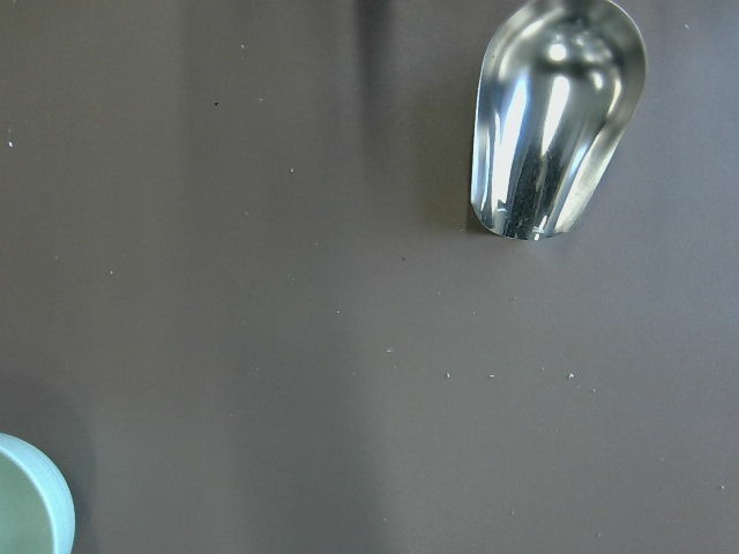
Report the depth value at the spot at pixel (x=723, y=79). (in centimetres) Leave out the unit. 34.7
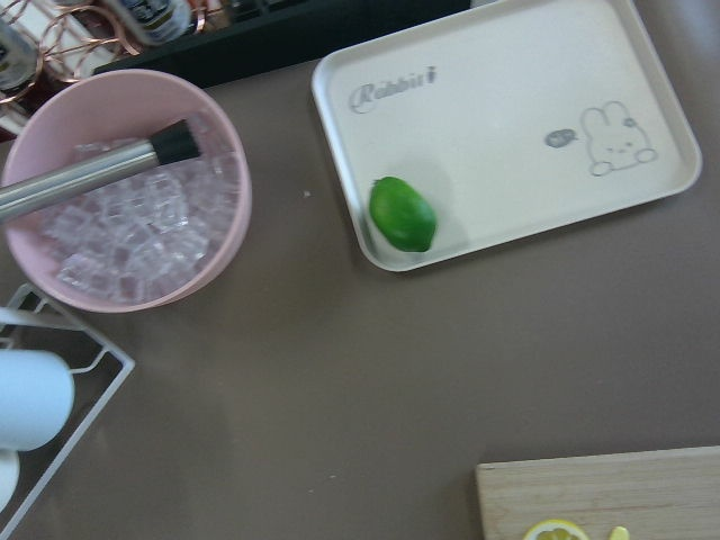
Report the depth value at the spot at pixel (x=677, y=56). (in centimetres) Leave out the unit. 47.7
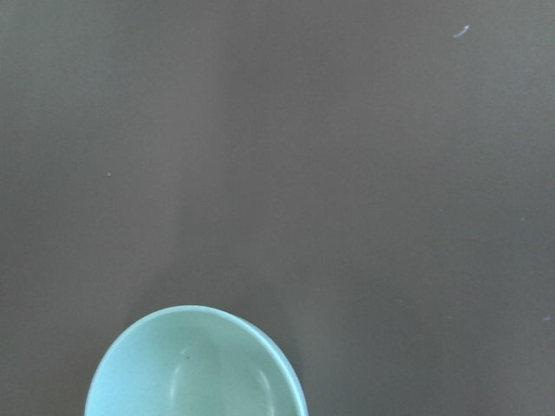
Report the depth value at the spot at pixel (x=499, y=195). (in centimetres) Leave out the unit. 23.5
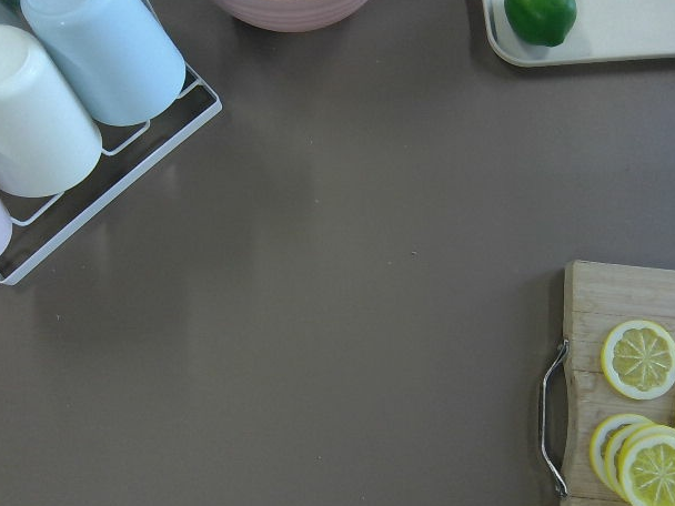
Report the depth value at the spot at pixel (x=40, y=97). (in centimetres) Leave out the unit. 28.8
